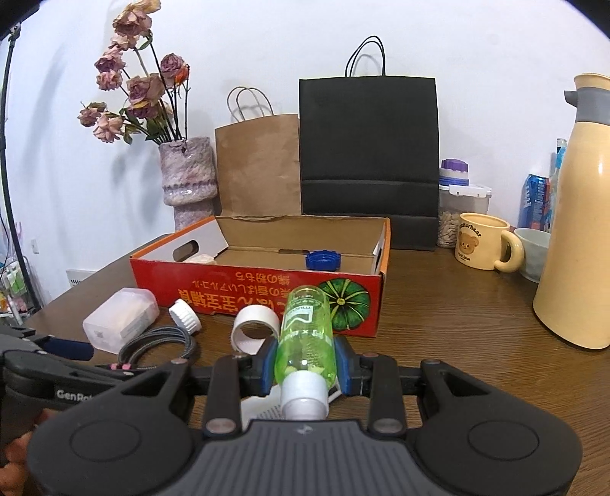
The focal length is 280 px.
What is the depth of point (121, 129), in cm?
47.8
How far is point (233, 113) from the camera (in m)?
0.577
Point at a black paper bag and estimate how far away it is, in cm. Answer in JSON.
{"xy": [369, 131], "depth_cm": 44.2}
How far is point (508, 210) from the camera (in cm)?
52.7
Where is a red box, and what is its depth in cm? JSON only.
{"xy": [259, 255], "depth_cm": 50.5}
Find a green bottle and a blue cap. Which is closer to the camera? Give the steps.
Green bottle: at (305, 367), depth ≈ 11.2 cm
Blue cap: at (327, 260), depth ≈ 41.4 cm
Compare the depths: 11.2 < 41.4
Closer to the camera: green bottle
